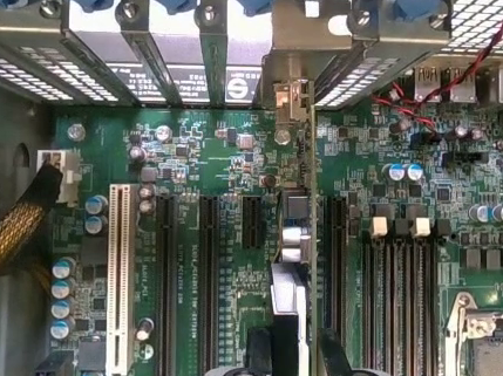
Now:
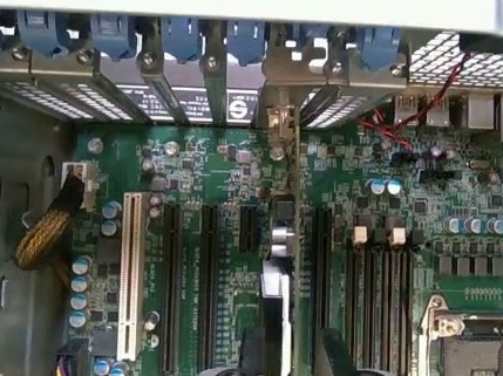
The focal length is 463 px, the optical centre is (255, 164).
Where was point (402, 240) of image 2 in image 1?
[426, 232]
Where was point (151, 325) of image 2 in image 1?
[145, 333]
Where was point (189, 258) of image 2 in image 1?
[186, 257]
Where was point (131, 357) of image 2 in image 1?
[122, 371]
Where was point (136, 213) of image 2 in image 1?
[124, 207]
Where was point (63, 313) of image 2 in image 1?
[44, 323]
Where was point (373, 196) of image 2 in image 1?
[391, 182]
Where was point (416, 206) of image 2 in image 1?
[439, 193]
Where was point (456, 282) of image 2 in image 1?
[485, 277]
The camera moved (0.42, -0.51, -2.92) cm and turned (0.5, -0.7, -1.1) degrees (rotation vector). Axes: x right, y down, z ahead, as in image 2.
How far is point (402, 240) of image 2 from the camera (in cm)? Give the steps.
Match in image 1: (426, 232)
Lens distortion: small
With the camera's turn undone = (426, 232) rotated by (-0.5, 0.7, 1.1) degrees = (431, 240)
Parallax in x = 431 - 402 = 29 px
Pixels from centre = 431 - 255 = 176 px
Depth = (focal length * move right - pixels from centre * move ahead) / parallax = (463 * 0.42 - 176 * (-2.92)) / 29 = (194.46 - (-513.92)) / 29 = 708.38 / 29 = 24.4 cm
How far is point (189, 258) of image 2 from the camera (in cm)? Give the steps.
Match in image 1: (186, 257)
Lens distortion: small
With the camera's turn undone = (186, 257) rotated by (-0.5, 0.7, 1.1) degrees = (190, 260)
Parallax in y = 260 - 258 = 2 px, too small to triangulate
Estimated depth ≈ 25.3 cm
